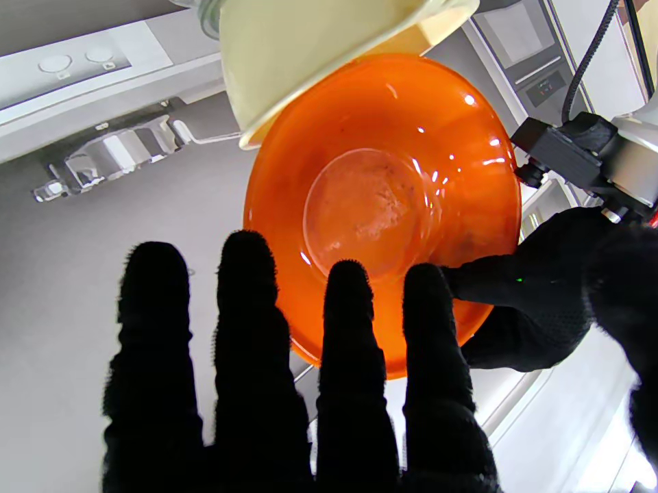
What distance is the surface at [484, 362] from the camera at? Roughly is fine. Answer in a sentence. Along the camera's viewing axis, the surface at [484, 362] is 26 centimetres out.
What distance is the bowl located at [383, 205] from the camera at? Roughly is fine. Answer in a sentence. Along the camera's viewing axis, the bowl located at [383, 205] is 25 centimetres out.
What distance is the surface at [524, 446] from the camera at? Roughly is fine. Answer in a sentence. Along the camera's viewing axis, the surface at [524, 446] is 66 centimetres out.
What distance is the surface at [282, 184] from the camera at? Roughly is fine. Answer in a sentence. Along the camera's viewing axis, the surface at [282, 184] is 21 centimetres out.
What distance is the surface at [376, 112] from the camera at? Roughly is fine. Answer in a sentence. Along the camera's viewing axis, the surface at [376, 112] is 23 centimetres out.
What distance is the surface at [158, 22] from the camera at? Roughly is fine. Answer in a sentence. Along the camera's viewing axis, the surface at [158, 22] is 43 centimetres out.
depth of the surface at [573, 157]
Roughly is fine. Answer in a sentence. Looking through the camera, the surface at [573, 157] is about 19 centimetres away.
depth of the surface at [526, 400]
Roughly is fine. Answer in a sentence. The surface at [526, 400] sits 67 centimetres from the camera.
